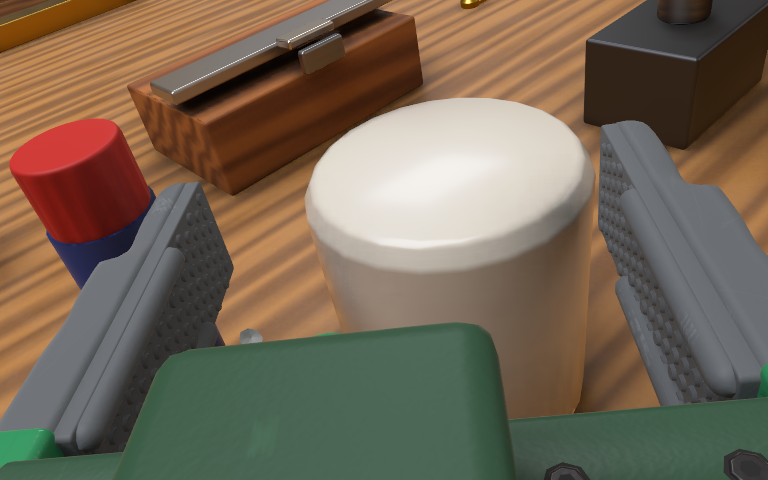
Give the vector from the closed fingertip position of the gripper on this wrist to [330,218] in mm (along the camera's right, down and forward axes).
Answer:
(-18, 4, 7)

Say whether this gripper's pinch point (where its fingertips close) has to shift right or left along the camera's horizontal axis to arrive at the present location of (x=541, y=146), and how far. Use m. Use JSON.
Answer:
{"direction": "right", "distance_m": 0.039}

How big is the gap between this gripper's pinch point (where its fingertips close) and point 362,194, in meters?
0.02

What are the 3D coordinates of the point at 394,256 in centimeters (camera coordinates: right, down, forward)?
(0.3, 0.4, 15.3)

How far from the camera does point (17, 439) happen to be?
0.310ft

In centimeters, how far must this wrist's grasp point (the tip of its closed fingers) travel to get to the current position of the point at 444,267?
2.0

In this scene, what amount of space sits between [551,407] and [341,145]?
0.336 ft

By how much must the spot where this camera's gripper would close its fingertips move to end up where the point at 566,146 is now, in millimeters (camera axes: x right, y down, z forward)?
(45, -16, 14)

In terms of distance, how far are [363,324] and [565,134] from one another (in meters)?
0.08

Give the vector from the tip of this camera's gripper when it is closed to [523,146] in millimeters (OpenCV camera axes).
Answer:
(34, -16, 17)

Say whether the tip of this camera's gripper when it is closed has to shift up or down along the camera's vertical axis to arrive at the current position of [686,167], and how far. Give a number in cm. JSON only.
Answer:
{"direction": "up", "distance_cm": 2.6}

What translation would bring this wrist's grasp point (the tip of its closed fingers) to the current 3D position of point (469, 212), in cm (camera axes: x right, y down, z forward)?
(1.7, 0.3, -0.2)

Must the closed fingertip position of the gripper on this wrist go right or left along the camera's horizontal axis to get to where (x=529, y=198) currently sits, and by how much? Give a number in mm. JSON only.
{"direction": "right", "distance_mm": 31}

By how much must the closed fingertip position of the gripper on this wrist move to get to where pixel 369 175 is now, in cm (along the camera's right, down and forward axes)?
(-0.8, -0.8, 1.9)

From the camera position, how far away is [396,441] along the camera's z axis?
0.05 m

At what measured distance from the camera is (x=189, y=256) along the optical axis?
0.14 m

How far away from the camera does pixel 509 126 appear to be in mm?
185

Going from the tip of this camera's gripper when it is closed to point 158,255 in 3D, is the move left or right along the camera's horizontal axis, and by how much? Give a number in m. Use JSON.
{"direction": "left", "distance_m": 0.051}

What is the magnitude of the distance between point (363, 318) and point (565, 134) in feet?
0.25

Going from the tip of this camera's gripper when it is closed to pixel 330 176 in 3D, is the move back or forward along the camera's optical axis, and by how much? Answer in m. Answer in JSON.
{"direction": "forward", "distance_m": 0.022}
